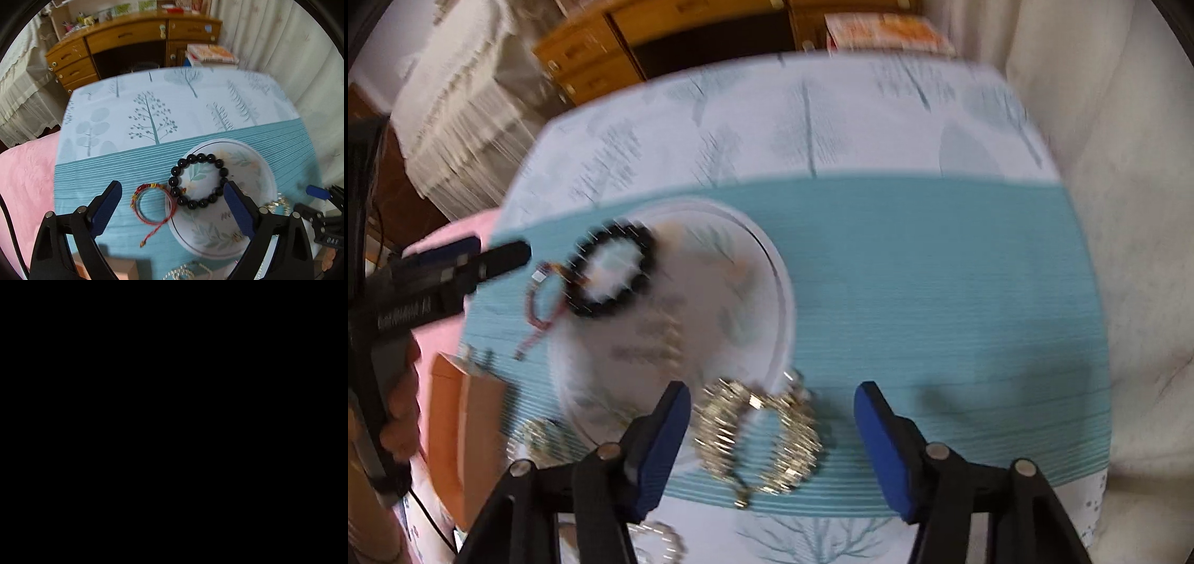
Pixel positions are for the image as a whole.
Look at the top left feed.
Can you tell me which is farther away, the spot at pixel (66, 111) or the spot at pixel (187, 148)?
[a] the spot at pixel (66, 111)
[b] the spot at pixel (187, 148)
[a]
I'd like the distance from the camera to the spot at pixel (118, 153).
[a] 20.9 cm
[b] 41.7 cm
[a]
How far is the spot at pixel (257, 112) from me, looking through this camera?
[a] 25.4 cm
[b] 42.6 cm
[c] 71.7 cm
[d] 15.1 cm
[a]
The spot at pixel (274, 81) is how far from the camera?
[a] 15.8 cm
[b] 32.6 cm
[b]
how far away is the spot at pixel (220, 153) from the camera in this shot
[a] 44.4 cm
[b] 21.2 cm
[b]
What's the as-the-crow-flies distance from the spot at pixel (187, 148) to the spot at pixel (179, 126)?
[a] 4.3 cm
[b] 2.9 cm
[a]
